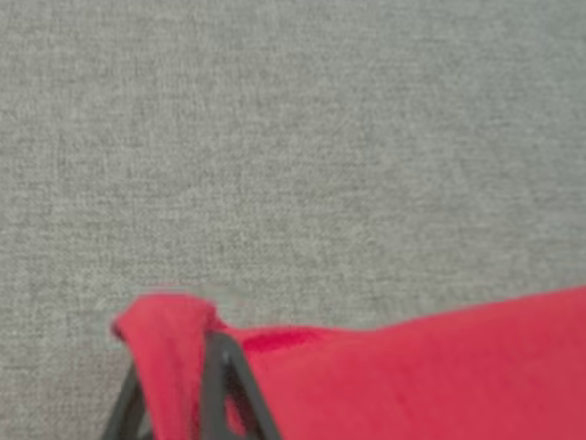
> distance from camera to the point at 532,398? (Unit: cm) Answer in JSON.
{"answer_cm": 12.3}
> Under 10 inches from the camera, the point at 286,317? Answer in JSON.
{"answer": true}
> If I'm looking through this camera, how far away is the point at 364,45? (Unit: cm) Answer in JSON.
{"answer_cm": 18.6}
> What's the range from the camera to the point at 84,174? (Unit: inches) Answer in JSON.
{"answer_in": 5.7}
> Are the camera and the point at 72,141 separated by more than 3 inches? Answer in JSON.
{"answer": true}
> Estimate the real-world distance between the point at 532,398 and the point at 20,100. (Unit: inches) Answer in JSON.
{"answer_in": 5.1}
